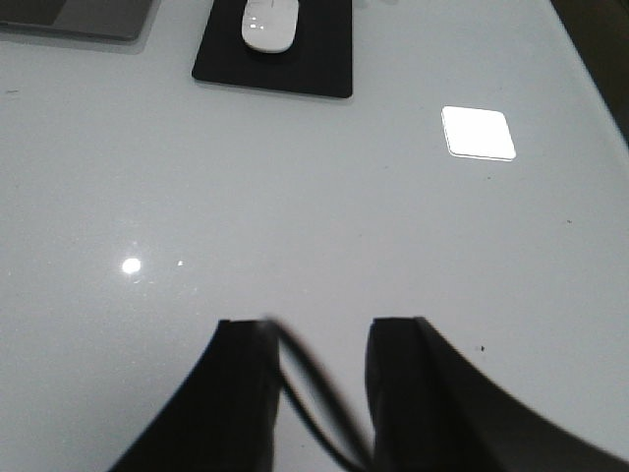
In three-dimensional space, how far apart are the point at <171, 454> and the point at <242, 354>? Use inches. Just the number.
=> 1.0
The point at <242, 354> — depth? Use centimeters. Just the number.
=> 9.2
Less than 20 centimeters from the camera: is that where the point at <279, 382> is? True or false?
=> True
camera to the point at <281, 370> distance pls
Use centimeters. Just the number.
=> 30.6
